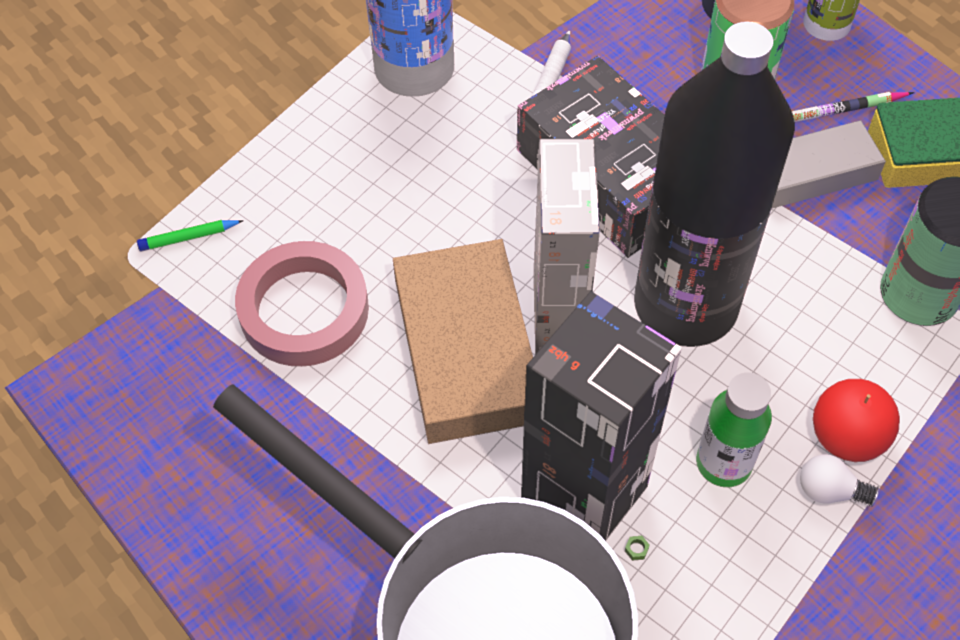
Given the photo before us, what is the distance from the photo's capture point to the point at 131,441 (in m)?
1.022

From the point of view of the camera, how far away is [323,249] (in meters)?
1.084

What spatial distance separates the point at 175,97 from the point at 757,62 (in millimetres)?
1544

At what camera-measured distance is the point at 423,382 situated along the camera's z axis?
39.51 inches

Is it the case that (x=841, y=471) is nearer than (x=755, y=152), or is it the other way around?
(x=755, y=152)

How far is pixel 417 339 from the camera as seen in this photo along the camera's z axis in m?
1.023

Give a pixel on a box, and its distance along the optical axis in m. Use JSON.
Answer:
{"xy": [595, 413], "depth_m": 0.792}

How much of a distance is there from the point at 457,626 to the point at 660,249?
315 mm

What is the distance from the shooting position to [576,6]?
2278 millimetres

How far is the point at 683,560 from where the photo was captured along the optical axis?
38.01 inches

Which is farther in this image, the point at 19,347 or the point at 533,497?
the point at 19,347

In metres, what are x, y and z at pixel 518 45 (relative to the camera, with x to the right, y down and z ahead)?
(0.066, -0.472, 2.232)

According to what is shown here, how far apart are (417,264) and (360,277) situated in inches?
1.94

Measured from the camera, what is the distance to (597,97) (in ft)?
3.663

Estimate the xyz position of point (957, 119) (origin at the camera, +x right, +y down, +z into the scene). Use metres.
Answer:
(0.416, -0.175, 1.132)

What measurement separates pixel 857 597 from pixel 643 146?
1.312 feet

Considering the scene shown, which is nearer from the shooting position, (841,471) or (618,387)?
(618,387)

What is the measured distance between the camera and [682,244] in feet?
3.099
